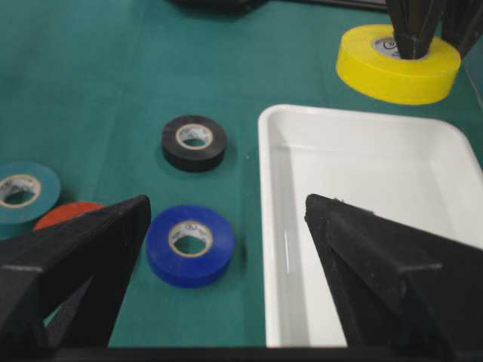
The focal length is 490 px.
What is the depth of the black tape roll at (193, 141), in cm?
48.2
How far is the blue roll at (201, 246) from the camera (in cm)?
40.0
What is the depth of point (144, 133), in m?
0.510
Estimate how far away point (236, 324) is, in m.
0.382
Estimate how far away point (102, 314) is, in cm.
12.1
